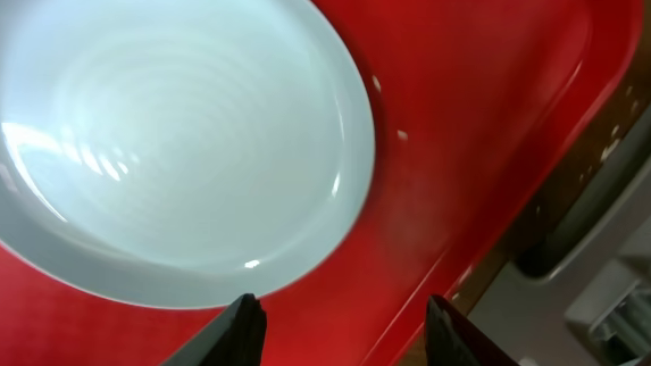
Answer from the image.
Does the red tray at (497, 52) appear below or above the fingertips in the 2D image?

Above.

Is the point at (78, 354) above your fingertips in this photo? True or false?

False.

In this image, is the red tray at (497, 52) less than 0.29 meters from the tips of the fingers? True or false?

True.

